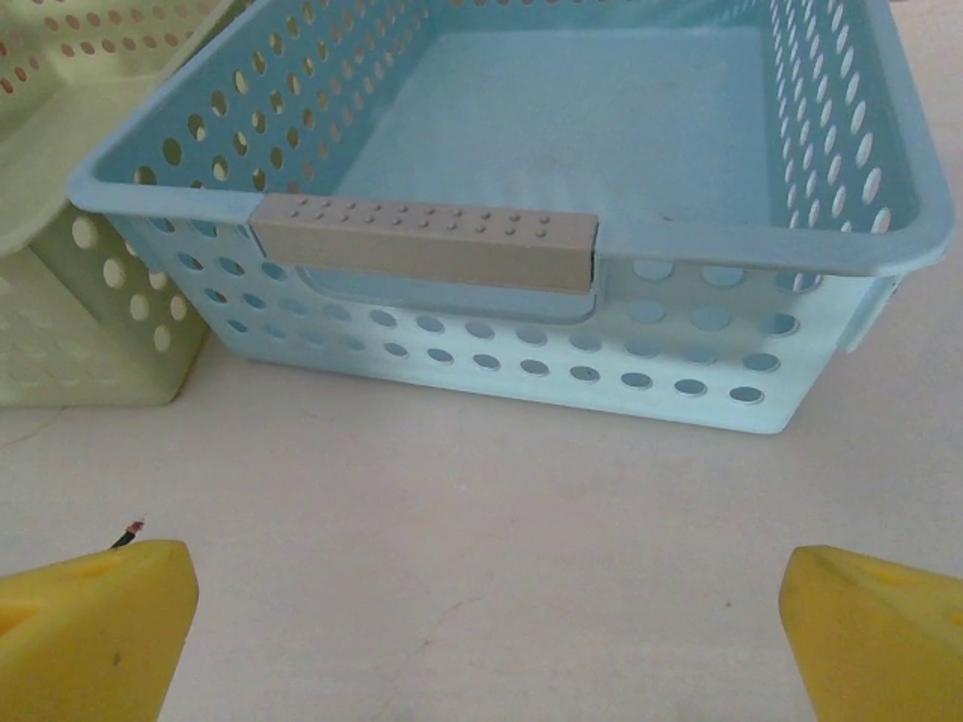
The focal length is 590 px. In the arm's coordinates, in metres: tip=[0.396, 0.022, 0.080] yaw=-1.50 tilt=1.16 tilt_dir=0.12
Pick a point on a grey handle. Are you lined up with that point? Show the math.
Grey handle: at (425, 242)
Spot straight below the gripper: (517, 670)
Offset right in the picture ≈ -0.012 m
Offset up in the picture ≈ 0.067 m
Picture right, in the arm's axes = (cos(yaw), sin(yaw)) = (cos(-1.50), sin(-1.50)) = (0.071, -0.997)
Picture up, in the arm's axes = (-sin(yaw), cos(yaw)) = (0.997, 0.071)
Move = offset right · picture right + offset up · picture up = -0.012 · (0.071, -0.997) + 0.067 · (0.997, 0.071) = (0.066, 0.017) m
Target = tip + move = (0.396, 0.022) + (0.066, 0.017) = (0.462, 0.039) m
Distance to move = √(0.066² + 0.017²) = 0.068 m
Lined up (within 0.02 m)? 0.068 ≥ 0.02, so no
